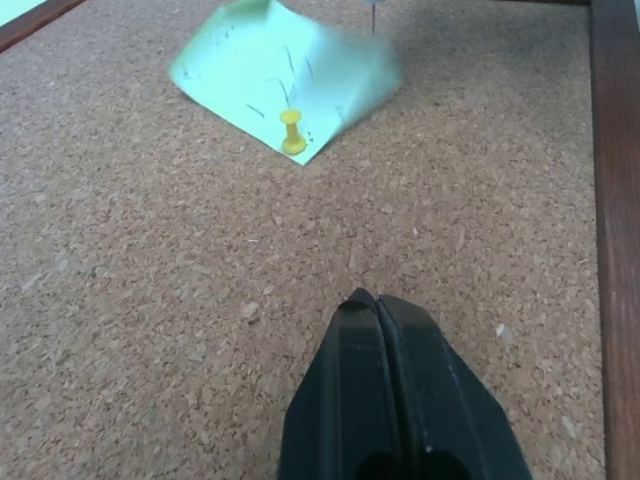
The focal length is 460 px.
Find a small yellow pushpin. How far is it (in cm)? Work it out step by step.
Position in the image: (293, 145)
Edge pixels: (291, 110), (295, 155)
Size in pixels = √((295 - 291)² + (155 - 110)²) = 45 px
Actual size ≈ 1.4 cm
Distance from the camera = focal length · actual size / size in pixels = 460 · 1.4 / 45 = 14.3 cm
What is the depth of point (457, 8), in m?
0.210
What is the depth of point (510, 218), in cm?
12.3
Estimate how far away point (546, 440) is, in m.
0.086
